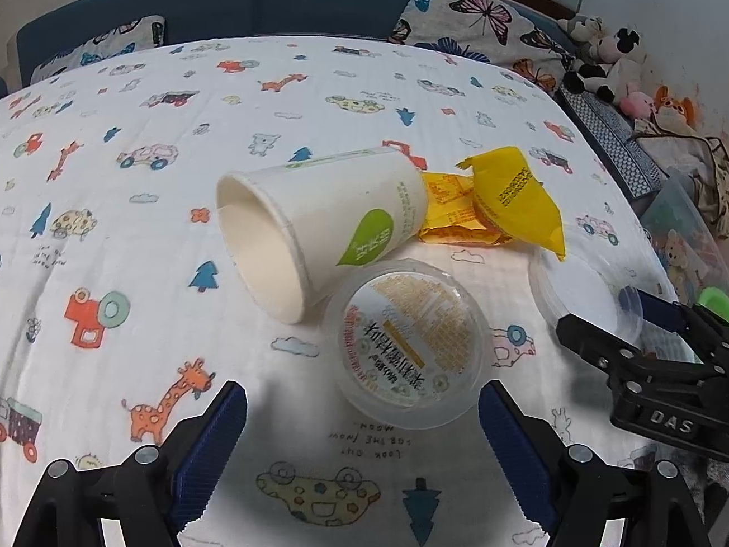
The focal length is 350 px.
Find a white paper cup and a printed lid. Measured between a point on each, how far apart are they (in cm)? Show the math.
White paper cup: pixel (317, 232), depth ≈ 11.9 cm
Printed lid: pixel (411, 344), depth ≈ 13.4 cm
Offset across the image ≈ 5.4 cm
Depth offset = 13.4 - 11.9 = 1.5 cm
Total distance = √(offset across the image² + depth offset²) = √(5.4² + 1.5²) = 5.6 cm
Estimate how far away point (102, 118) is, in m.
0.23
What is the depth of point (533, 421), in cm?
8.5
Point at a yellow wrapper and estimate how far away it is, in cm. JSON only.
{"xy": [501, 204], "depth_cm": 15.8}
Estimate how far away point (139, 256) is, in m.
0.17
